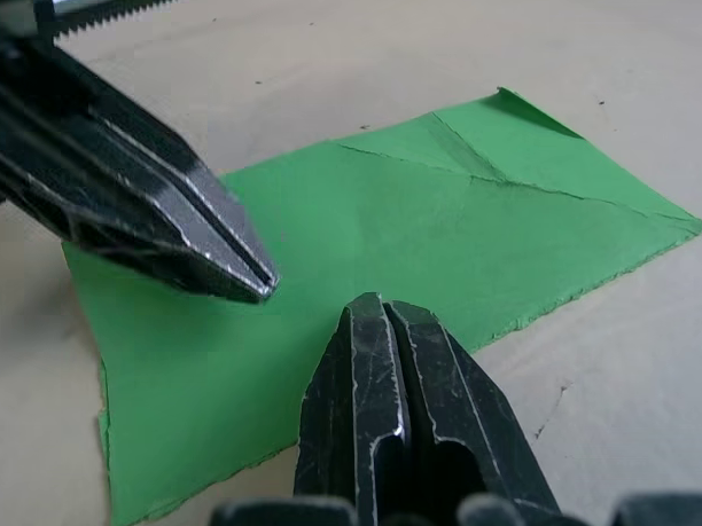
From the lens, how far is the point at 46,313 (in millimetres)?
115

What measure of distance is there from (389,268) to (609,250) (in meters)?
0.057

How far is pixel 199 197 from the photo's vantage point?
0.324ft

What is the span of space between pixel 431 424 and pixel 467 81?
0.141 meters

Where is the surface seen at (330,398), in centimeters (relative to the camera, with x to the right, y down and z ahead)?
(-0.3, 2.0, 6.6)

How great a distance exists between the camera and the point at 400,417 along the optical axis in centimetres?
6.1

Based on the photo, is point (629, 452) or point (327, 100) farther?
point (327, 100)

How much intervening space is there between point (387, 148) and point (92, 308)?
0.317 feet

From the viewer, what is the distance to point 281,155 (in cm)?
14.8

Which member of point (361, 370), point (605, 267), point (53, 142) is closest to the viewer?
point (361, 370)

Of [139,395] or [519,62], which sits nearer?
[139,395]

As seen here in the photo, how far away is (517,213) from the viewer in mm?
124

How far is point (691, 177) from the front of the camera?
0.409 ft

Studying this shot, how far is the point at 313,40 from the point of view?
0.646ft

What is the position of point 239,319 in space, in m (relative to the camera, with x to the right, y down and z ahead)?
(-0.027, 0.014, 0.109)

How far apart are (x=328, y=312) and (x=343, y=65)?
118 millimetres

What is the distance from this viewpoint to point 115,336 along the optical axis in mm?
109

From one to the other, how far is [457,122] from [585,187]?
4.7 centimetres

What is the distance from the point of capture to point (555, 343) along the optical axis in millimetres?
101

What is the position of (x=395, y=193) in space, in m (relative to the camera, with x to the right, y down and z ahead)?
(0.013, -0.021, 0.132)

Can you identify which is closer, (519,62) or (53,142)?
(53,142)

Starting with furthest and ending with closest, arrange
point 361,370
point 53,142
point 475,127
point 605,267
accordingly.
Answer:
point 475,127 > point 605,267 > point 53,142 > point 361,370
